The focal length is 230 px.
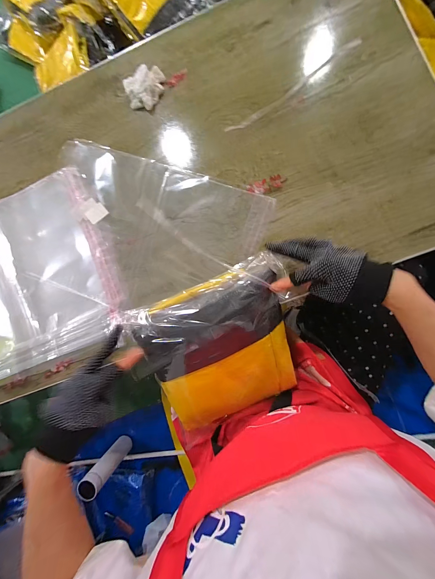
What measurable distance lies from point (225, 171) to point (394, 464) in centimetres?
47.1

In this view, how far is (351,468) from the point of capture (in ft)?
0.727

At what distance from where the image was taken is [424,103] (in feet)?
1.315

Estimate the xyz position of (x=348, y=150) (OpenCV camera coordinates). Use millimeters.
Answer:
(234, -250, 418)

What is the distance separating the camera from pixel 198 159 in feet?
1.499

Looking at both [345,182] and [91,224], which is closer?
[345,182]

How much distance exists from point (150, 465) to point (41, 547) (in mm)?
751

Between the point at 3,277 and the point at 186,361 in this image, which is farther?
the point at 3,277

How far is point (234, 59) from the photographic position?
454mm

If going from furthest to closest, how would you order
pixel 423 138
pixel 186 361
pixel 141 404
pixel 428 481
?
pixel 141 404 > pixel 423 138 > pixel 186 361 > pixel 428 481

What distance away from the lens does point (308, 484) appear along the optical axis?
0.728 ft

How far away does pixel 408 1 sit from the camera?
2.064ft

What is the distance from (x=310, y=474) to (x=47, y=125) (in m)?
0.737

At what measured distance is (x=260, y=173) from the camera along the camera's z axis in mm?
439

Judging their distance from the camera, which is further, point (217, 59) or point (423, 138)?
point (217, 59)

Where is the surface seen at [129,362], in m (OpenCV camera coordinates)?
(-0.123, 0.102, 0.326)

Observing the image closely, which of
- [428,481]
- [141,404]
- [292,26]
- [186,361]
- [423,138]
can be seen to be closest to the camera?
[428,481]

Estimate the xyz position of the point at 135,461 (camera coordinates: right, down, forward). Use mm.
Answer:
(-320, 674, 911)

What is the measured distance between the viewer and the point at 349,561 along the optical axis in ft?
0.525

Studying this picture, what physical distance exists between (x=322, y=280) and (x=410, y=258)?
21.8 cm

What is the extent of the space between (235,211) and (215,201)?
0.149ft

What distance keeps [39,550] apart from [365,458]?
385 millimetres

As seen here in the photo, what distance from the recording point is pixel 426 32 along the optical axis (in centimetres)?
67.4
